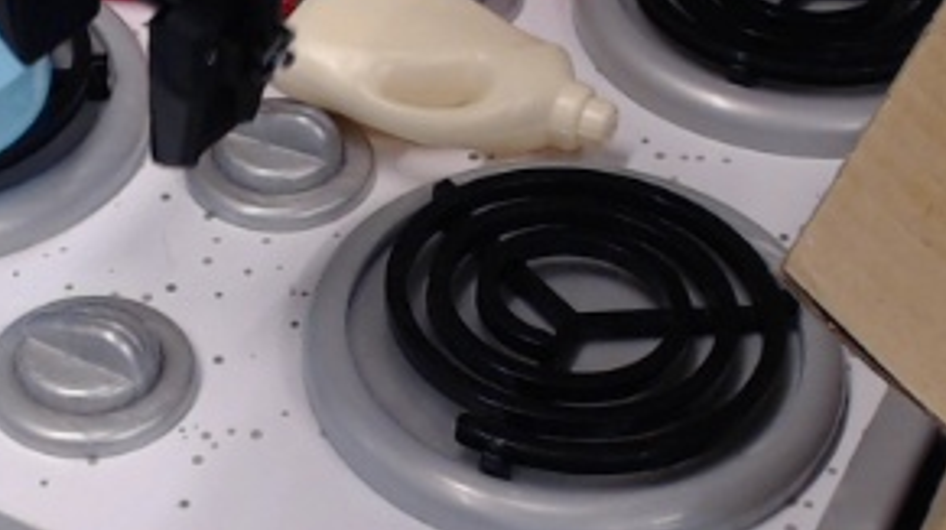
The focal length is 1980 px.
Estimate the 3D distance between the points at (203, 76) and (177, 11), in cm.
1.5
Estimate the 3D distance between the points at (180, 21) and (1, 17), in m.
0.073
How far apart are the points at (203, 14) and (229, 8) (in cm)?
0.6
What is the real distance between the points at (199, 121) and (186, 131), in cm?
0.5
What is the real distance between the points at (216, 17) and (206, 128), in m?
0.045
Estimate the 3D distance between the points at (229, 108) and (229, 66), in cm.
3.0
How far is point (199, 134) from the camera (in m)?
0.445
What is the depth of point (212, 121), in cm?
45.9
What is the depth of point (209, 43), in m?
0.420
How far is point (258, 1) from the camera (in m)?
0.412
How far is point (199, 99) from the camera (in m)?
0.432
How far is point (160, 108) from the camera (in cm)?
44.5
